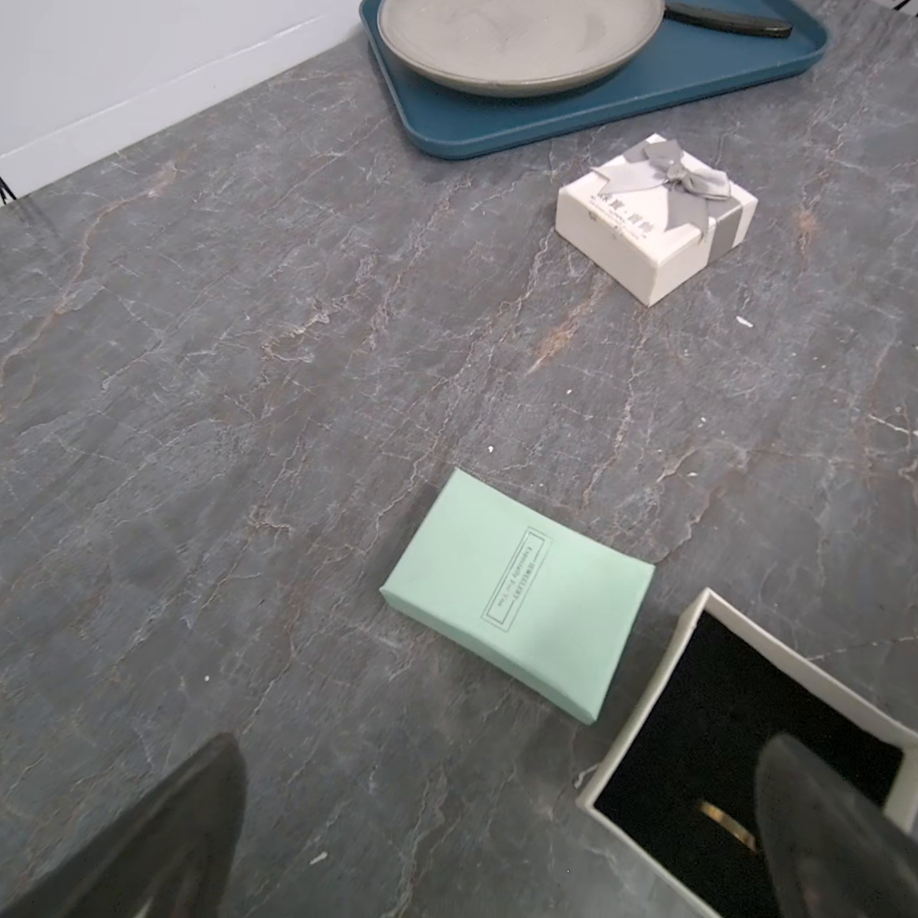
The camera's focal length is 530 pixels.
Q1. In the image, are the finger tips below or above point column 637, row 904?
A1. above

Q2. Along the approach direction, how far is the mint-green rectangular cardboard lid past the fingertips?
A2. approx. 0.074 metres

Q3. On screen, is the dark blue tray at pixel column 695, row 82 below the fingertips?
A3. no

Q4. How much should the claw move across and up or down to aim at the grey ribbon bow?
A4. 0.096 metres right / 0.070 metres up

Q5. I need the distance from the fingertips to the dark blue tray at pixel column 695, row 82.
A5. approx. 0.400 metres

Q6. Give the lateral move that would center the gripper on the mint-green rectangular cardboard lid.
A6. 0.004 metres right

